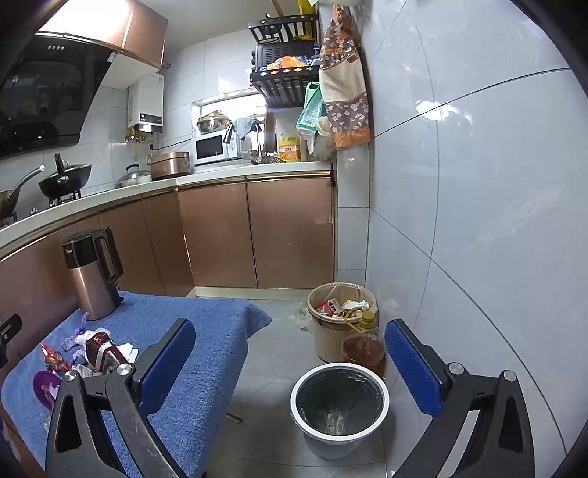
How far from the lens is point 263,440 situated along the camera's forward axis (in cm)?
56.1

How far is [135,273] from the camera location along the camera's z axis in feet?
2.882

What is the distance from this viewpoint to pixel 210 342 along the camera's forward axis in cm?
40.9

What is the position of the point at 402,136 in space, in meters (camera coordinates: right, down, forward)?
(0.292, -0.307, 0.473)

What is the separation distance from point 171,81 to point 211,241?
1601 millimetres

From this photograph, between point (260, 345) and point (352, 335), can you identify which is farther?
point (260, 345)

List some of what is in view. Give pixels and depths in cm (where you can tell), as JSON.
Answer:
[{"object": "beige bin", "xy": [342, 316]}, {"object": "oil bottle", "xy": [364, 349], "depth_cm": 68.1}]

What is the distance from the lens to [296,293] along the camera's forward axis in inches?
53.28

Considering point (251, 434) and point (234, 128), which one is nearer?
point (251, 434)

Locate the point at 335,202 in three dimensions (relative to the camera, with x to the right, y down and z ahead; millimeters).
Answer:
(222, -257, 1061)

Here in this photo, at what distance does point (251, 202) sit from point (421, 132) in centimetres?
94.5

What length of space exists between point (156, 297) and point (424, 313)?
71.0cm

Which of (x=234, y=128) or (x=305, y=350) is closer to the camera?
(x=305, y=350)

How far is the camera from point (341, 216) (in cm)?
97.7

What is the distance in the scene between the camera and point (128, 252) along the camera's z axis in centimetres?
83.1

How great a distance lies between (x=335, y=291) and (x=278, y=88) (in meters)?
1.175

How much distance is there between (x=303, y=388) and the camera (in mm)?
530

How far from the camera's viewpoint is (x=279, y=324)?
3.848 ft
